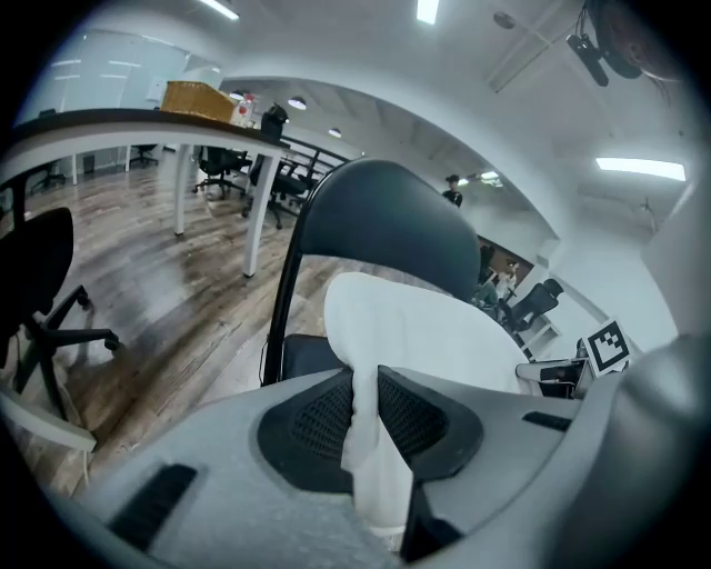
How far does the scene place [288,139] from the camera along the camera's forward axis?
227.5cm

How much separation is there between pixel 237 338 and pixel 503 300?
3.049 m

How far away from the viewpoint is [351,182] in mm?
212

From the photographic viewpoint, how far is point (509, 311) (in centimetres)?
195.6

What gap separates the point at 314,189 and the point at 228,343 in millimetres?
703

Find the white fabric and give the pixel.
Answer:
(434, 335)

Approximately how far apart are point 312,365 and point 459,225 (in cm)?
41.9

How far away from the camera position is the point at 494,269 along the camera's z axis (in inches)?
135.92

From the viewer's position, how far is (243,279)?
2.790ft

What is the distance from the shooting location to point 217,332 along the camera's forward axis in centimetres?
56.7

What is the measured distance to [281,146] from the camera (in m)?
0.537

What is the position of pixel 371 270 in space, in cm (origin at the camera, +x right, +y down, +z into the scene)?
(11.8, -14.7, 171.0)

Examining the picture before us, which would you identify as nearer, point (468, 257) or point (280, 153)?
point (468, 257)

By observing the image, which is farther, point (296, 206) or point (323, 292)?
point (296, 206)

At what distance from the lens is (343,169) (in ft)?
0.682

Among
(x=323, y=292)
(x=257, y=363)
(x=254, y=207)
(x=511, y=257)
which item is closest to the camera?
(x=257, y=363)

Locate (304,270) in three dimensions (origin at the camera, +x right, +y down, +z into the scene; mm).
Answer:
(-403, -105, 1191)

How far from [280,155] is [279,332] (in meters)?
0.754
